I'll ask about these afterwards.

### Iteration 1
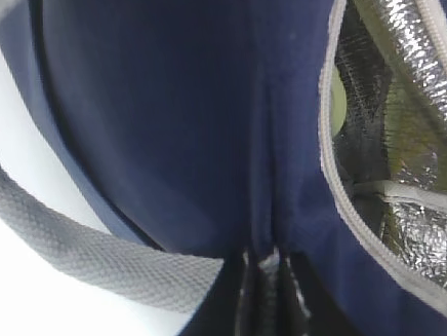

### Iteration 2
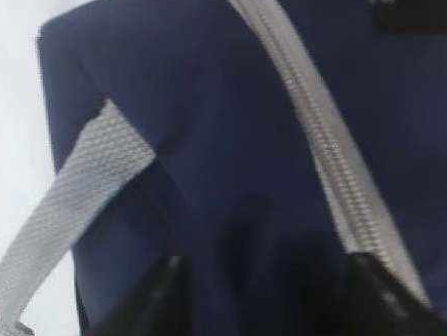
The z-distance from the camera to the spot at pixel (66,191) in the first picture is 0.291 meters.
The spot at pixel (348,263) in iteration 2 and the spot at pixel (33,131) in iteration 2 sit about 0.279 meters from each other.
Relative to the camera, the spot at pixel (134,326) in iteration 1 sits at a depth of 0.308 meters.
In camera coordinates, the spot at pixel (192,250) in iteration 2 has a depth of 0.120 meters.
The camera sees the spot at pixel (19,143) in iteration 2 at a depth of 0.340 meters.
